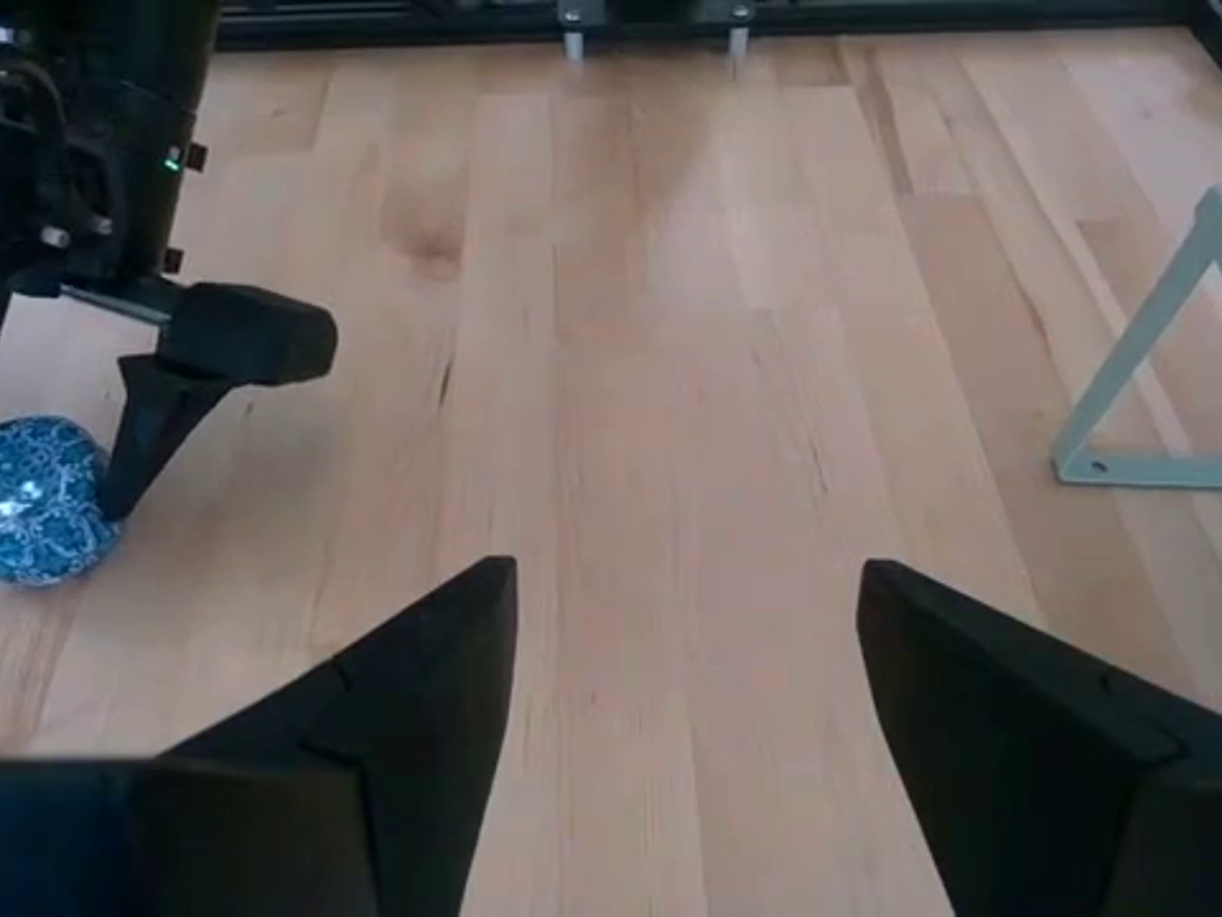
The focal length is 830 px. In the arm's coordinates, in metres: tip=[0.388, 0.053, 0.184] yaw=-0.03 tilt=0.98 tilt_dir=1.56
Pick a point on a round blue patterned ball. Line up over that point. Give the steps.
Round blue patterned ball: pixel (8, 505)
Spot straight below the gripper: (667, 860)
Offset right in the image ~ -0.238 m
Offset up in the image ~ 0.108 m
Image right, in the arm's axes = (cos(yaw), sin(yaw)) = (cos(-0.03), sin(-0.03)) = (1.000, -0.030)
Image up, in the arm's axes = (-sin(yaw), cos(yaw)) = (0.030, 1.000)
Move = offset right * image right + offset up * image up = -0.238 * (1.000, -0.030) + 0.108 * (0.030, 1.000) = (-0.235, 0.115) m
Target = tip + move = (0.388, 0.053) + (-0.235, 0.115) = (0.153, 0.168) m
Distance to move = sqrt((-0.235)**2 + 0.115**2) = 0.262 m
Lined up before the move (within 0.02 m)? 0.262 >= 0.02, so no
